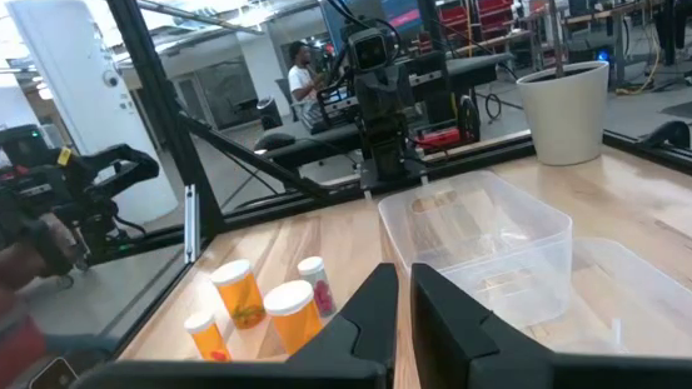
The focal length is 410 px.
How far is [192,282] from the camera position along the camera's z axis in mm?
590

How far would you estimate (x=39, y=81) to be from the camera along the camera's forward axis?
10.939 feet

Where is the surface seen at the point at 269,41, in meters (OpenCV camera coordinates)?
(-0.844, -1.687, 4.583)

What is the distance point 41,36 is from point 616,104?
4872 millimetres

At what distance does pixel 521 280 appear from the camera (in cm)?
32.0

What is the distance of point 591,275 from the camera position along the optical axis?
14.83 inches

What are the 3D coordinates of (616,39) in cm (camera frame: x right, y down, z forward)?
(263.1, -151.0, 391.4)

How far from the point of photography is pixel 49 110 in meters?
3.394

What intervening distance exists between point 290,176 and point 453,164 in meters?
0.299

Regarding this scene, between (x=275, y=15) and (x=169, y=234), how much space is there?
4.328 meters

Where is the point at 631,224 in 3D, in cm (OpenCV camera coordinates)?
(31.6, 3.3, 43.9)

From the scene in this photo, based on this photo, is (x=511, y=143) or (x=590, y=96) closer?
(x=590, y=96)

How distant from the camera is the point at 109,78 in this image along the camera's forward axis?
11.674ft

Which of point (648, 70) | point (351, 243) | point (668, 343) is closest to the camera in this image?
point (668, 343)

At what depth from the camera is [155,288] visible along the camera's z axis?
1.929 feet

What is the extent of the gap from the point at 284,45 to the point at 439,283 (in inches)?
192.40

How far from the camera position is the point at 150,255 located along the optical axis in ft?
2.344

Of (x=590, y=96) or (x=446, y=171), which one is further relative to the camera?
(x=446, y=171)

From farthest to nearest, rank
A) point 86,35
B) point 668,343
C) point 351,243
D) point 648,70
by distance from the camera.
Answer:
point 648,70, point 86,35, point 351,243, point 668,343

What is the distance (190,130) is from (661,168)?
2.397 ft

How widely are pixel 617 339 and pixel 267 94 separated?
4.559 metres

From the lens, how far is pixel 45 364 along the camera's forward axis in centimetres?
40.5

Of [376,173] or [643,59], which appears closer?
[376,173]
